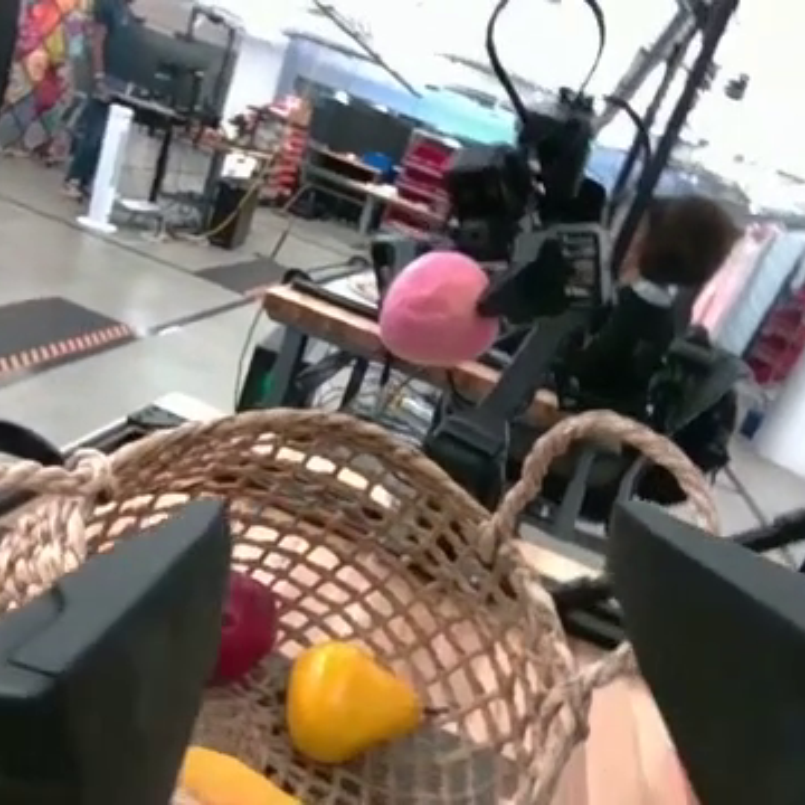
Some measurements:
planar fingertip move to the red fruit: 0.095m left, then 0.255m down
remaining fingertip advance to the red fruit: 0.319m
